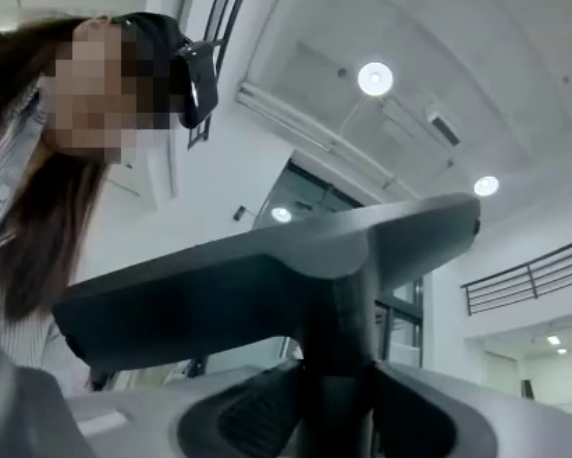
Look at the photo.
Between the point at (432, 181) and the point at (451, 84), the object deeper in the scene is the point at (432, 181).
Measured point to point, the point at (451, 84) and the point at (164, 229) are 510 cm apart.
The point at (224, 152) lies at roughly 325 cm from the camera.
